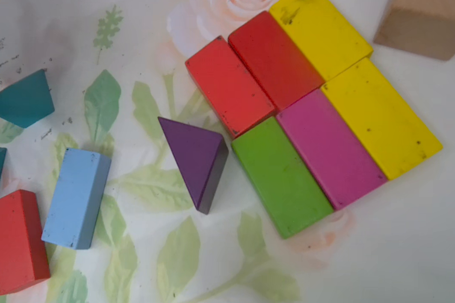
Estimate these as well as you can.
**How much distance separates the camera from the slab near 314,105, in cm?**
16.3 centimeters

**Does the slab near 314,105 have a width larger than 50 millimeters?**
no

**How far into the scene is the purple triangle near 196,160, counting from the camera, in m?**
0.158 meters

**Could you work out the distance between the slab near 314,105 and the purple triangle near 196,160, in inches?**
2.9 inches

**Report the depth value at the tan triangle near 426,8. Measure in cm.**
14.5 centimeters

